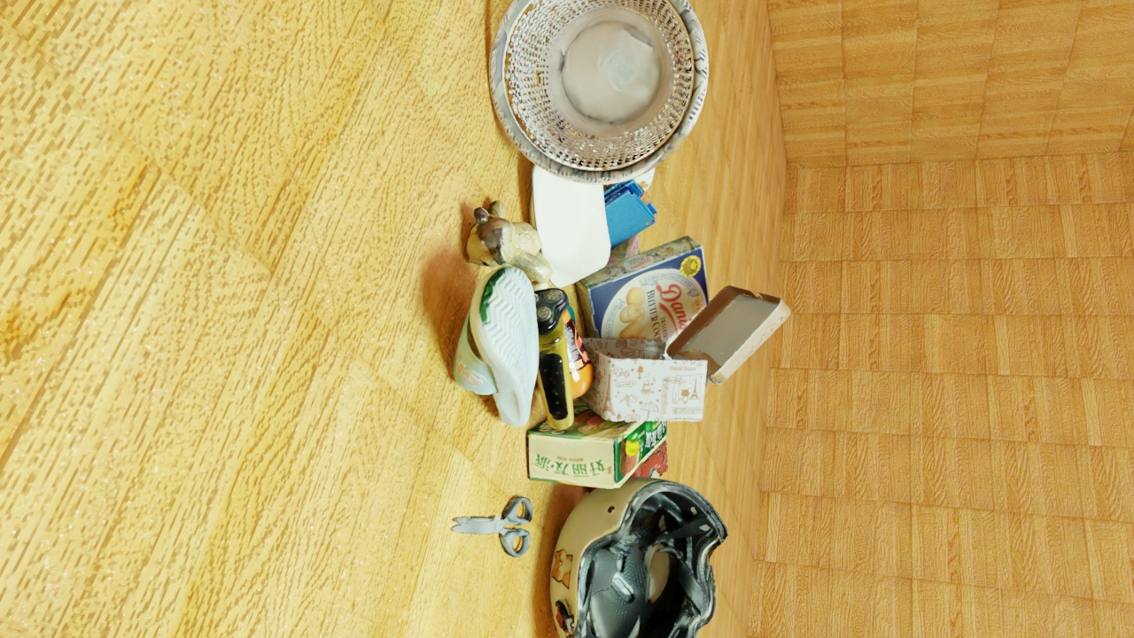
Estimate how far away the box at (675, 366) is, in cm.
104.3
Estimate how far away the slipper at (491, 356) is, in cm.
80.3
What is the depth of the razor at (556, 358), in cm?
91.4
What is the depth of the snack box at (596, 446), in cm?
104.5
